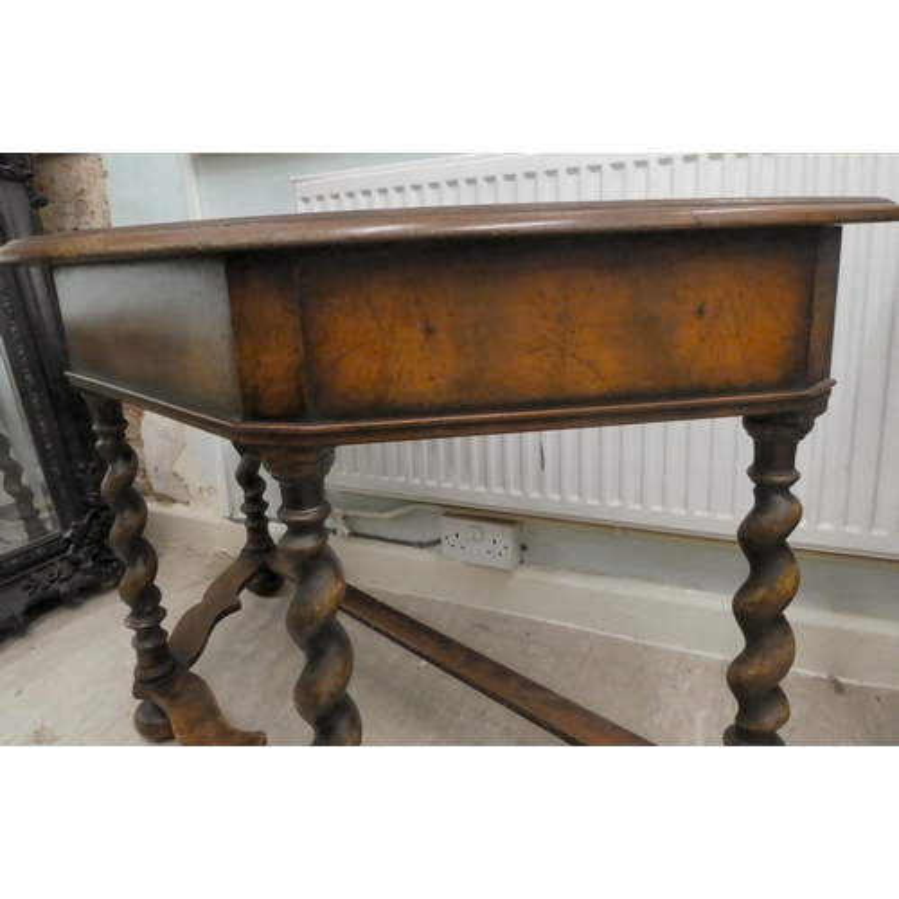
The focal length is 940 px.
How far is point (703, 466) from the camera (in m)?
1.42
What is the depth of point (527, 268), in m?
0.94
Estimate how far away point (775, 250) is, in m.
0.98
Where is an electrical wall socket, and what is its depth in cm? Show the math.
Location: (480, 542)
Opposite edges: (441, 533), (520, 549)
Size in pixels = sqrt((520 - 441)^2 + (549 - 533)^2) = 81 px
Real size: about 14.3 cm
Depth = focal length * real size / size in pixels = 940 * 14.3 / 81 = 166.0 cm
